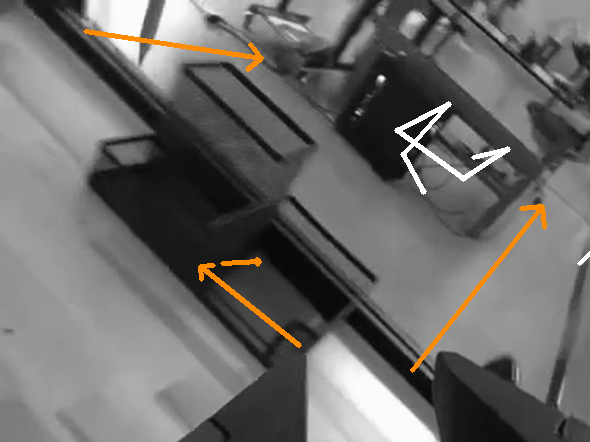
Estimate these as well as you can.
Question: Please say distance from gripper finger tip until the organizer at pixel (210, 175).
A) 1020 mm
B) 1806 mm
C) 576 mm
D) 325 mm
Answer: D

